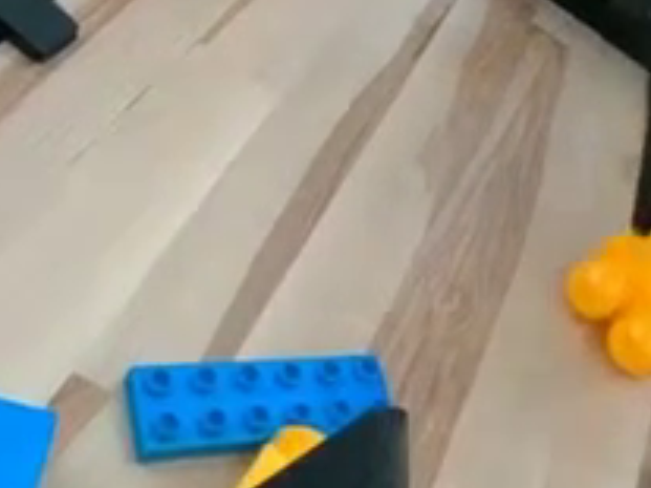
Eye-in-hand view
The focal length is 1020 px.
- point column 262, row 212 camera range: 43.5 centimeters.
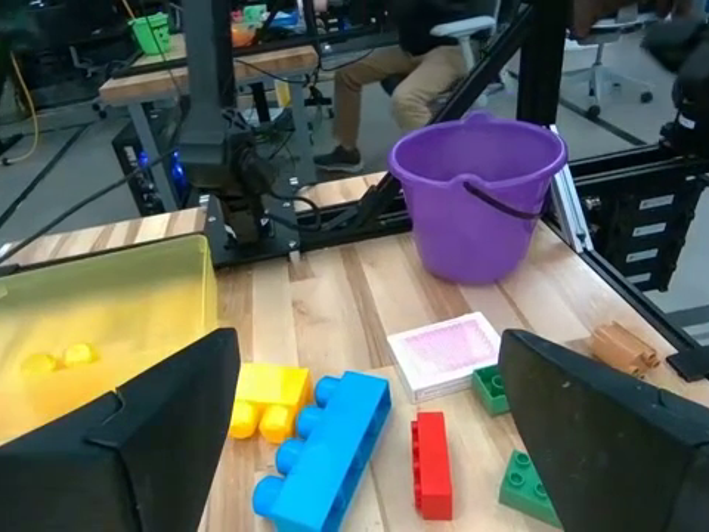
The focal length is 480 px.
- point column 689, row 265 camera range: 181.6 centimeters.
